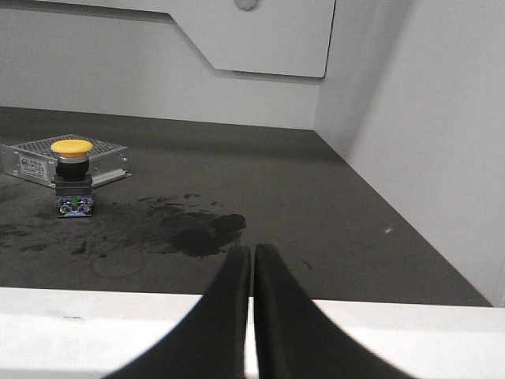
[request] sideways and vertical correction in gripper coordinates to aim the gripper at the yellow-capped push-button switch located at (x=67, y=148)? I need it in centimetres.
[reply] In the end effector's frame, pointing the fingers straight at the yellow-capped push-button switch located at (x=67, y=148) calls for a shift of 18 cm to the left and 4 cm down.
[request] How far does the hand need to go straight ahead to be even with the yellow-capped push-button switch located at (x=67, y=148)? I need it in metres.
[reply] The yellow-capped push-button switch located at (x=67, y=148) is 0.27 m ahead.
